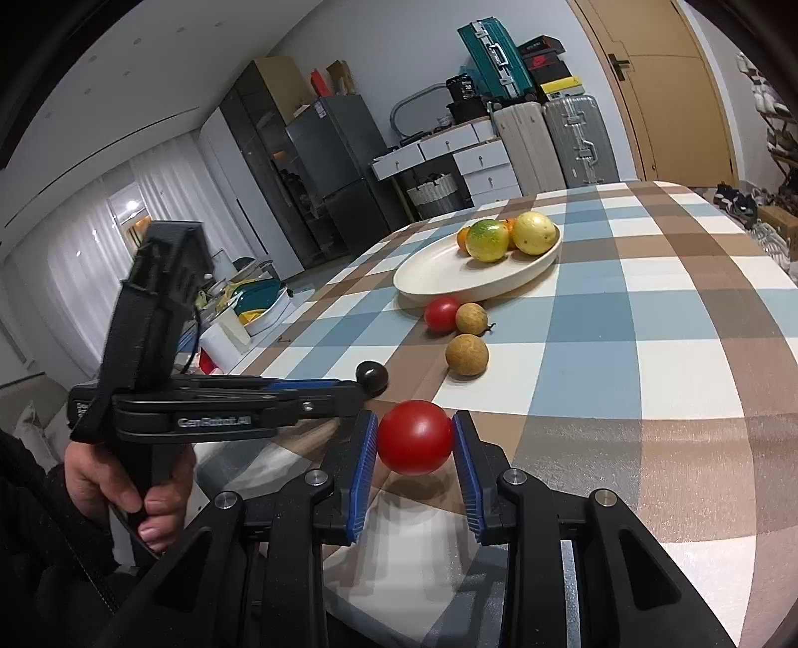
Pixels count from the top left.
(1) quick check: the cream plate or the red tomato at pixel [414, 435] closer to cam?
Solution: The red tomato.
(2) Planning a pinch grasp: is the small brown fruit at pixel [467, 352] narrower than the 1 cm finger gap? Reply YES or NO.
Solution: NO.
